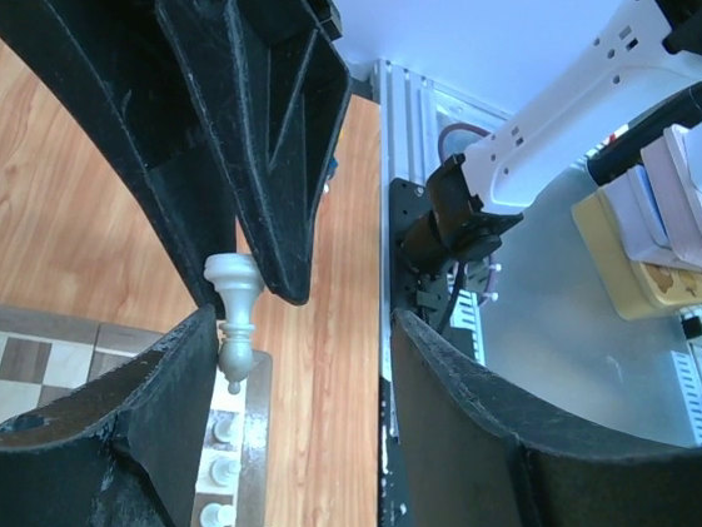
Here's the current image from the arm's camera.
Query: Depth order question: does the point at 189,450 come after the point at 283,182 going away from the camera?
Result: Nope
Query: how far between the point at 340,277 and the point at 356,123
In millimeters, please. A rough figure will do.
Result: Approx. 227 mm
Query: From where this photo was taken, how far away is the point at 356,123, in millimeters? A rough figure will do.
Result: Approx. 686 mm
Query: Please report the distance between the lens and the point at 111,149. In millimeters, please. A rough figure will do.
Result: Approx. 140 mm
Query: How much distance lies between the point at 10,193 and the point at 111,149, point to point, in millimeters? A rough figure will do.
Result: Approx. 373 mm
Query: What depth would a depth sensor at the camera report for the point at 487,274, in millimeters? A rough figure will do.
Result: Approx. 660 mm
Query: How long would a straight line from the point at 189,450 to the point at 283,182 be, in millimeters? A rough figure will do.
Result: Approx. 74 mm
Query: For this photo, is the point at 10,193 or the point at 340,277 closer to the camera?
Result: The point at 10,193
